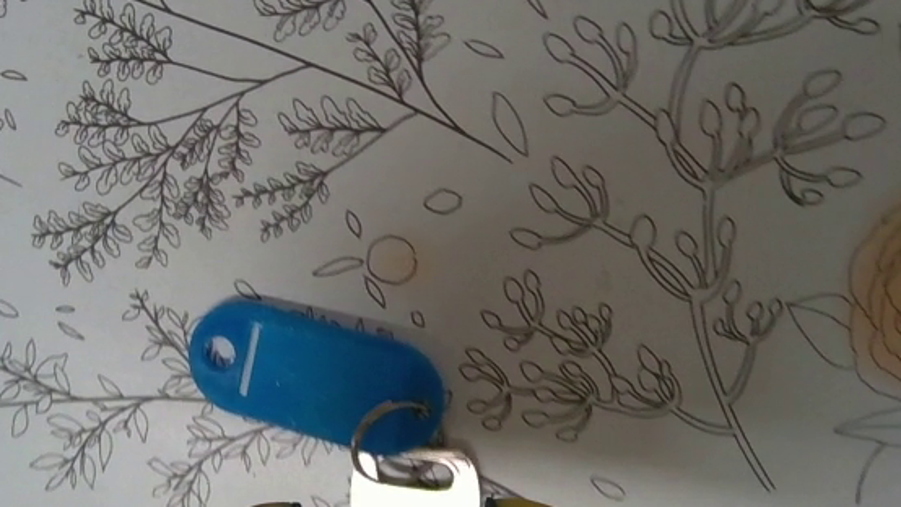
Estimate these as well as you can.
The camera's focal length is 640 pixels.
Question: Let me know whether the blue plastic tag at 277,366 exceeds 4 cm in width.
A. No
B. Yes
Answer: A

